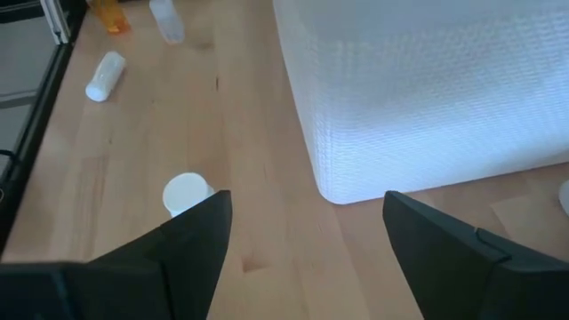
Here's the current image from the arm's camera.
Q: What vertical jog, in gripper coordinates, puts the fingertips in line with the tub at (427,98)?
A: 1.3 in up
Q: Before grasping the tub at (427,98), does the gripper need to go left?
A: No
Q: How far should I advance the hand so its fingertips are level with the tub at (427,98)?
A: 2.3 in
